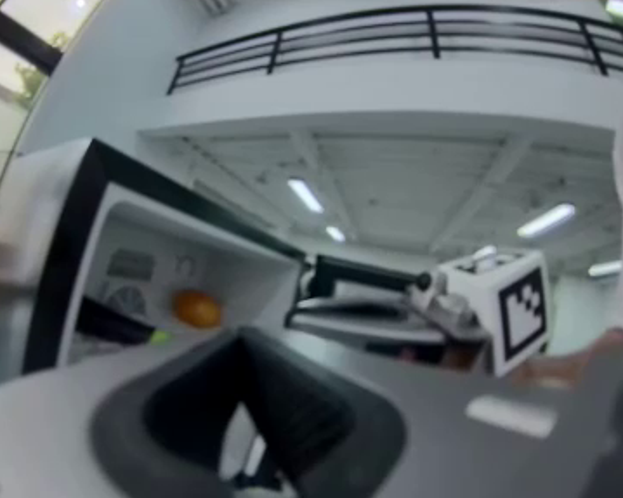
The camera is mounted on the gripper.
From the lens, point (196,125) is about 87.1 in away.
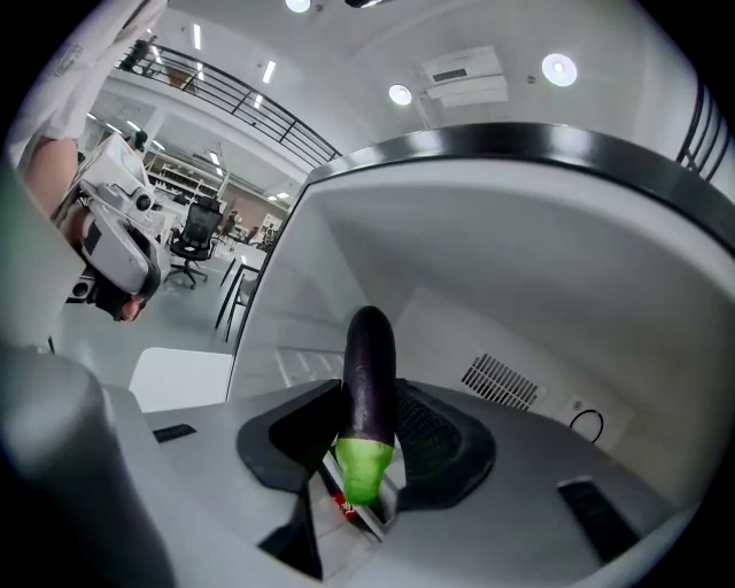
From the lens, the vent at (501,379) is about 6.2 in away.
